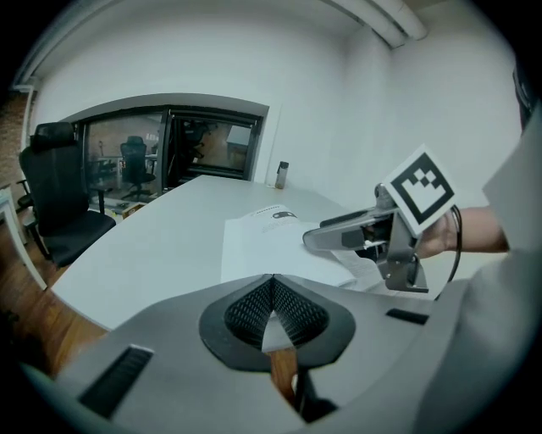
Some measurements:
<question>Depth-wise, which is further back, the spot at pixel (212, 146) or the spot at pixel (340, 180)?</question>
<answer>the spot at pixel (212, 146)</answer>
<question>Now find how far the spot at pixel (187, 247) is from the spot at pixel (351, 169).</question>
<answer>99.0 cm</answer>
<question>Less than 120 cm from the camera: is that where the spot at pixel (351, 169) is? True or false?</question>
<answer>true</answer>
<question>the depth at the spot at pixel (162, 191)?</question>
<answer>106.3 cm</answer>
